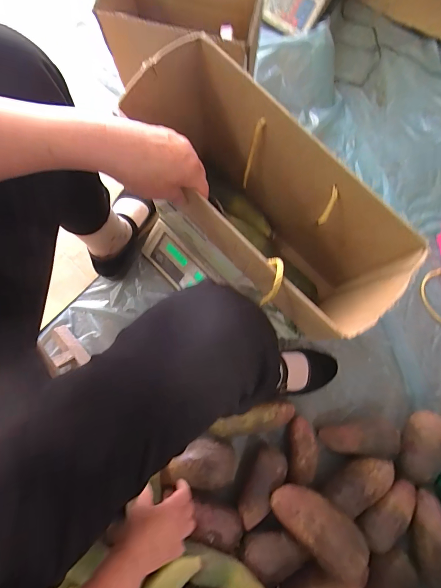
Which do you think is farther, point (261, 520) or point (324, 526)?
point (261, 520)

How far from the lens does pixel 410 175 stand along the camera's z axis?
765mm

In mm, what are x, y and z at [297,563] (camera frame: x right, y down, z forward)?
(137, 479, 558)

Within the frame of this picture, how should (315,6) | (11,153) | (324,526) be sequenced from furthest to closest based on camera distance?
(315,6)
(324,526)
(11,153)

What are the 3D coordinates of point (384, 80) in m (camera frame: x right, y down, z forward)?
(0.425, -0.552, 0.808)

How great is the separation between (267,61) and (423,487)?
1.006 m

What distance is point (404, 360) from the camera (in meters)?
0.663

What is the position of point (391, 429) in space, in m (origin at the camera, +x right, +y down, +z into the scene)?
(0.335, 0.265, 0.612)

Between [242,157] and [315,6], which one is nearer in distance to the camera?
[242,157]

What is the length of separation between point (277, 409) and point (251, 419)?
62 millimetres

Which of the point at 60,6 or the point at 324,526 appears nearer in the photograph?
the point at 324,526

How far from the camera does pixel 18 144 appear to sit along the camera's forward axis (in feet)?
0.821

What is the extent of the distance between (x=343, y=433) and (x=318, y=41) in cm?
86.4

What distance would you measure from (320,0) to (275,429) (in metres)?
0.994

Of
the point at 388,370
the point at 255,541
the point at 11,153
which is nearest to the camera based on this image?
the point at 11,153

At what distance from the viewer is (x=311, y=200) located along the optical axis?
1.438 feet

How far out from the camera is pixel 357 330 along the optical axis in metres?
0.313

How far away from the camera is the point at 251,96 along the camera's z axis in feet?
1.229

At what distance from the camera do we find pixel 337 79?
0.803 metres

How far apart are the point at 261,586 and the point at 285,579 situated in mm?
68

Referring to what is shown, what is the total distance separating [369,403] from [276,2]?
0.973 metres

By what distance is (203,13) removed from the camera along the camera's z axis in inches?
24.52

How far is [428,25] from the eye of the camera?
3.330 ft
